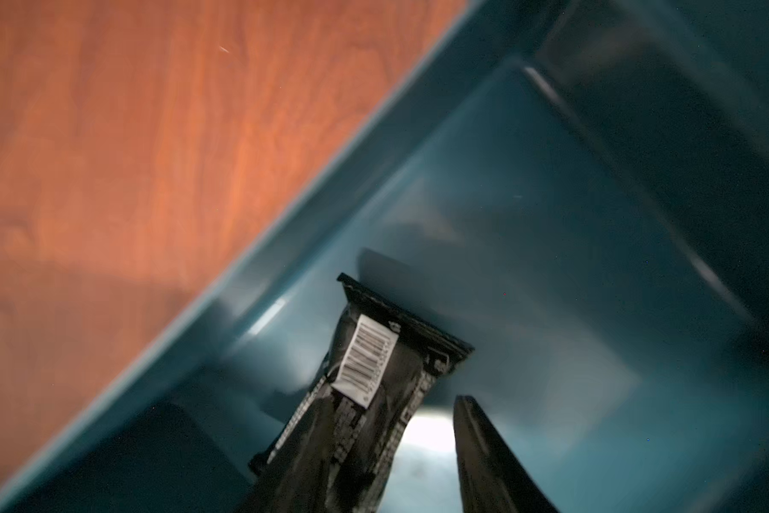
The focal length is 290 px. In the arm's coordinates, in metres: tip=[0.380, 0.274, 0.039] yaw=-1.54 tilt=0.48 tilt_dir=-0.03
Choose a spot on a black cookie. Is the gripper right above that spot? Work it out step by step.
Black cookie: pixel (369, 377)
Where the gripper would land: (401, 417)
Offset right in the picture ≈ -0.012 m
Offset up in the picture ≈ 0.013 m
Picture right, in the arm's axes = (cos(yaw), sin(yaw)) = (cos(-1.54), sin(-1.54)) = (0.031, -1.000)
Picture up, in the arm's axes = (-sin(yaw), cos(yaw)) = (1.000, 0.031)
Move = offset right × picture right + offset up × picture up = -0.012 × (0.031, -1.000) + 0.013 × (1.000, 0.031) = (0.013, 0.012) m
New position = tip + move = (0.380, 0.274) + (0.013, 0.012) = (0.393, 0.286) m
Length of the move = √(0.013² + 0.012²) = 0.018 m
Lined up (within 0.02 m)? 0.018 < 0.02, so yes
